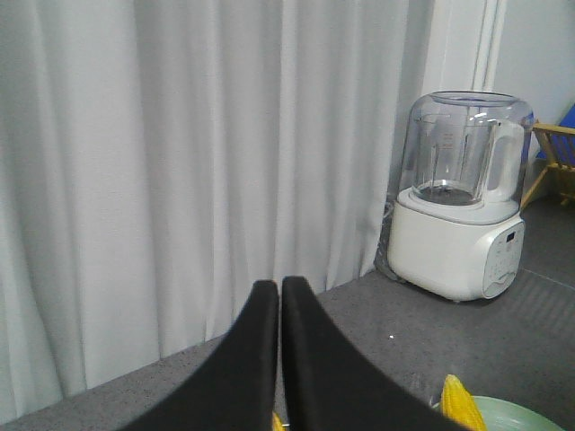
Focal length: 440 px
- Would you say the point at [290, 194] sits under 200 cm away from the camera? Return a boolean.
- true
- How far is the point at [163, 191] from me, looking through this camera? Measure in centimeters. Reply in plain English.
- The distance between the lens and the point at [163, 191] is 60.4 cm.
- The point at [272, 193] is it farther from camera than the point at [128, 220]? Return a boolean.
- true
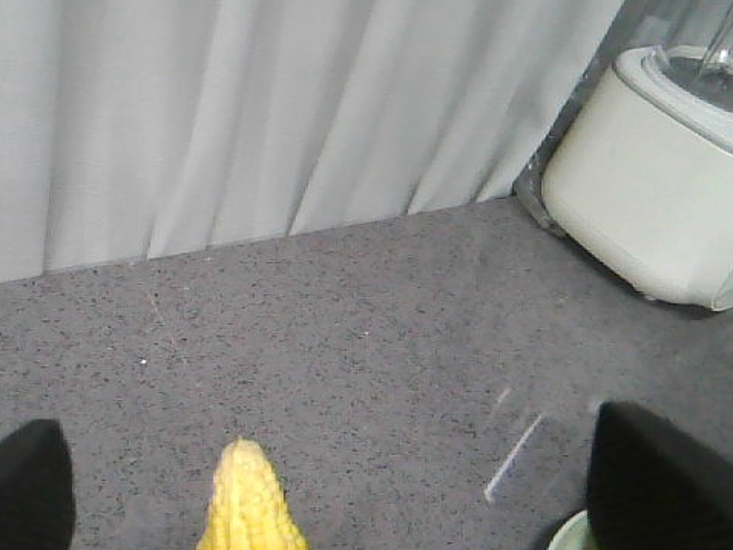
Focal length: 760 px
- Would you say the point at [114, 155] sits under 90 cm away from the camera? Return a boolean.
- true
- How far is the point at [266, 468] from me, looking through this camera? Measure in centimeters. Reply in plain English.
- The distance between the lens and the point at [266, 468] is 24.1 cm.
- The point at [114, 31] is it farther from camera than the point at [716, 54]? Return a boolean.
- false
